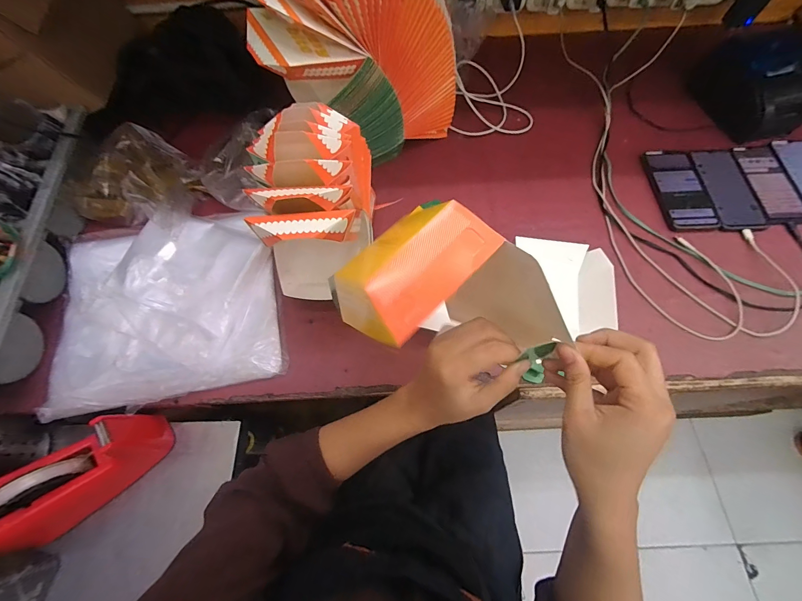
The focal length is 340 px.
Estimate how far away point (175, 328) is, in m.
0.496
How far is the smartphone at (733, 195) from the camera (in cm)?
59.0
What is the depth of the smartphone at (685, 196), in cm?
59.1
